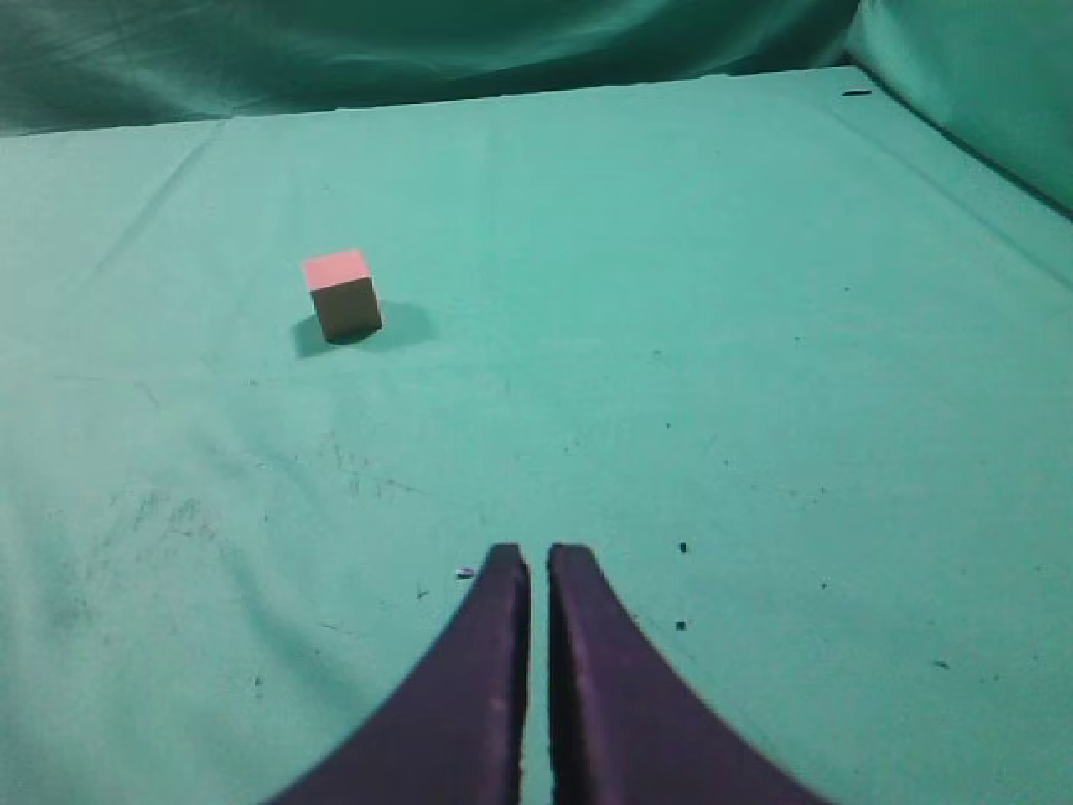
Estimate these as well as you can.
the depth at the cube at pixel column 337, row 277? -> Approximately 41.0 centimetres.
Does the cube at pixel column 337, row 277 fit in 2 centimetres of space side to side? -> No.
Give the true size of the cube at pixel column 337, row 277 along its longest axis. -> Approximately 4.3 centimetres.
